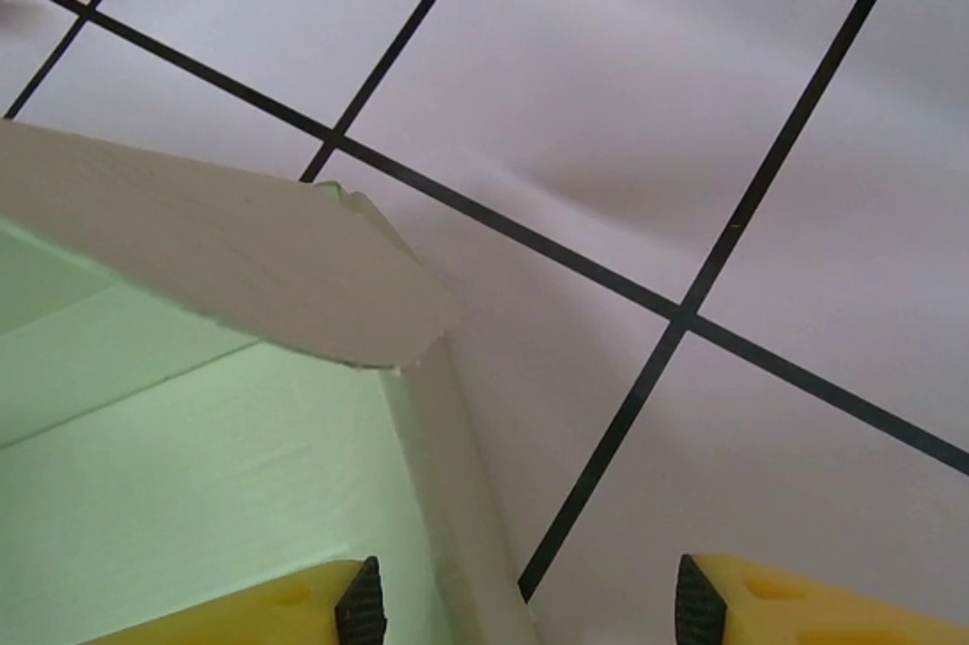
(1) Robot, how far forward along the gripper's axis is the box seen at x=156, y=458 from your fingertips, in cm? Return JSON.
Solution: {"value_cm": 6.7}
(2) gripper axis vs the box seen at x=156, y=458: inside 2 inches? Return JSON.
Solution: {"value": false}
